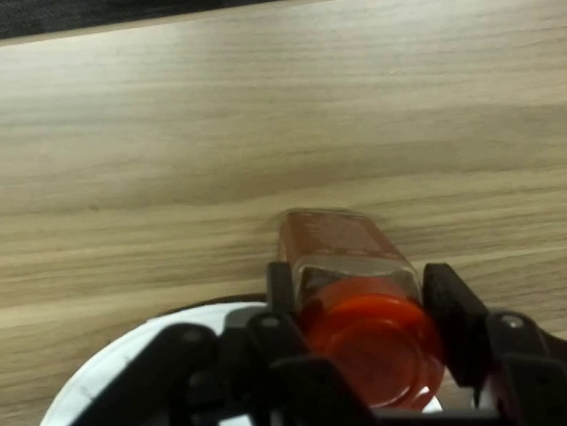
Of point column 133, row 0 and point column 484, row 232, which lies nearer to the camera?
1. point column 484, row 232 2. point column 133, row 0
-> 1.
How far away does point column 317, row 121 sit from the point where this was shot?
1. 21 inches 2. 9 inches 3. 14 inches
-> 2.
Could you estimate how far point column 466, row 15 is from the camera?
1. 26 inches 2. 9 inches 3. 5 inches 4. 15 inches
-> 2.
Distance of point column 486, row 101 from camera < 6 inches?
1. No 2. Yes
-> 1.
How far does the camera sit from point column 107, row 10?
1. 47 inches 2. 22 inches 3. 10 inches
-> 1.
